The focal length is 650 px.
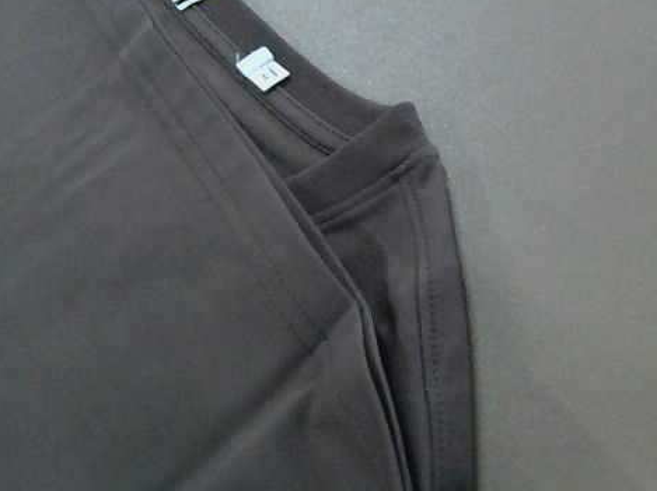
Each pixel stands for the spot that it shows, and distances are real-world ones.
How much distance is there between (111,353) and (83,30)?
5.68 inches

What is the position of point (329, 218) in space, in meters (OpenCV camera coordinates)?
(0.000, -0.009, 0.209)

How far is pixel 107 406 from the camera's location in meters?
0.206

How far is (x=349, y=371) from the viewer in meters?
0.185

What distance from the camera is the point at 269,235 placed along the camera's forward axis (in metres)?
0.210

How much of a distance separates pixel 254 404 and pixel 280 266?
43 mm

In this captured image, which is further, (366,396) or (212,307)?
(212,307)

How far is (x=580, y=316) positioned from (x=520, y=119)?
0.067 metres

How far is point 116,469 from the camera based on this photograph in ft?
0.646

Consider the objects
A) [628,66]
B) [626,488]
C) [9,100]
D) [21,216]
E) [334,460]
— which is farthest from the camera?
[9,100]

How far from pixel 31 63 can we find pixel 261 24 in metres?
0.103

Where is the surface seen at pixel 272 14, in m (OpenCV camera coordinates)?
(-0.022, -0.090, 0.252)

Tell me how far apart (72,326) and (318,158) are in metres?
0.100

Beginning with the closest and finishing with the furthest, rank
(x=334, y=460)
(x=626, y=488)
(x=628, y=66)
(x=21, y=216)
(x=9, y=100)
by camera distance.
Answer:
(x=626, y=488)
(x=334, y=460)
(x=628, y=66)
(x=21, y=216)
(x=9, y=100)

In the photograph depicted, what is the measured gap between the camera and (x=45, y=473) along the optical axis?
20.3 centimetres

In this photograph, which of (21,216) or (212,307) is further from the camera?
(21,216)

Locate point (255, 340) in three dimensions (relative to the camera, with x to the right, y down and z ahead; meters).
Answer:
(-0.022, 0.029, 0.200)

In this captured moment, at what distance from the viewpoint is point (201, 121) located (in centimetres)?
23.7

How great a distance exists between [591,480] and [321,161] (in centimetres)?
12.3

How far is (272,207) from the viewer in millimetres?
213

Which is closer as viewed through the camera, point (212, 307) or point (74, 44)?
point (212, 307)

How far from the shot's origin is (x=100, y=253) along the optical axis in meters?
0.229

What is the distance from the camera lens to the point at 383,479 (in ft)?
0.570
